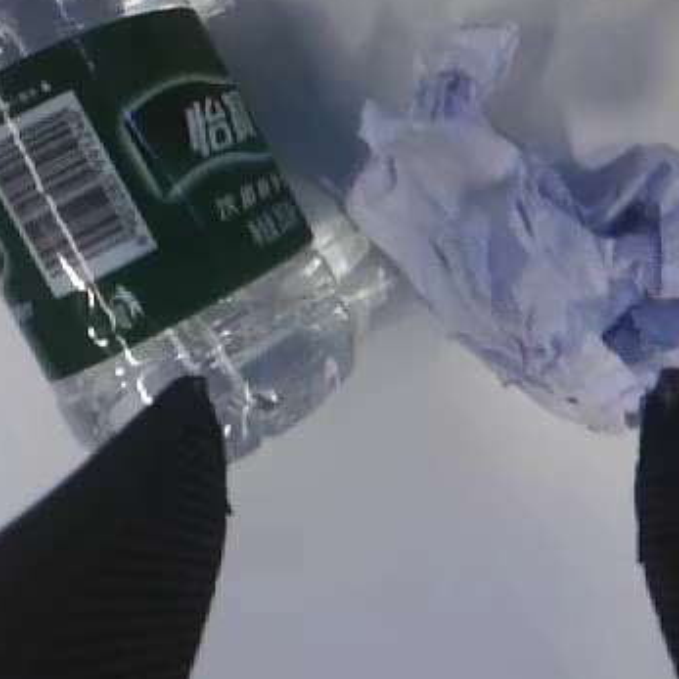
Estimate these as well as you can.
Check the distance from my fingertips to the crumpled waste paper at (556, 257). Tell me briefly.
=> Looks like 1.9 inches.
